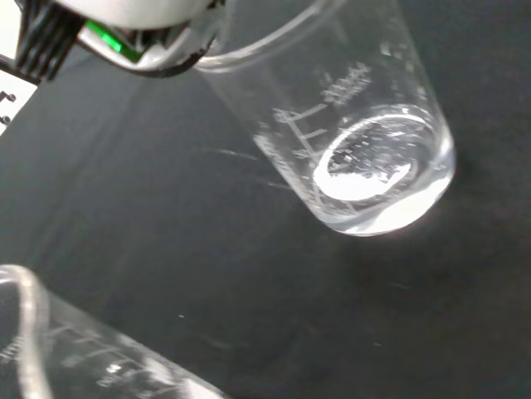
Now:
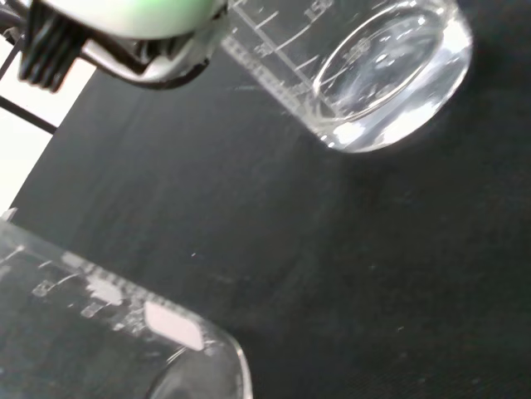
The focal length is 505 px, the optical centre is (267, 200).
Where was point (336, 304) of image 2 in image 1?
[345, 379]
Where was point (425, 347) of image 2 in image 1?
out of view
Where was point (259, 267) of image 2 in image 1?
[259, 334]
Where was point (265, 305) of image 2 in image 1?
[269, 374]
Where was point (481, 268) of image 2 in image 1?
[478, 357]
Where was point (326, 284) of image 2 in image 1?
[333, 359]
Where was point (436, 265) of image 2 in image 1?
[437, 350]
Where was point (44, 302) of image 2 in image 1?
[111, 386]
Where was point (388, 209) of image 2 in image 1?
[388, 294]
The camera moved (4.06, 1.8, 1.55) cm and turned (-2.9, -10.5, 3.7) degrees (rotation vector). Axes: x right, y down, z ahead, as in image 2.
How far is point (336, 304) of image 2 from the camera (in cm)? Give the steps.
In image 1: (345, 379)
Lens distortion: small
Corrected for the turn = (345, 379) rotated by (2.9, 10.5, -3.7) degrees = (453, 350)
Disparity in x = 453 - 336 = 117 px
Pixels from centre = 453 - 267 = 186 px
Depth = (focal length · move right - pixels from centre · move ahead) / disparity = (505 · 4.06 - 186 · 1.55) / 117 = (2050.3 - 288.3) / 117 = 1762 / 117 = 15.1 cm
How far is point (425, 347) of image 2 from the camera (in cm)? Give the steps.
In image 1: out of view, so can't triangulate
Depth by eye ≈ 12.5 cm
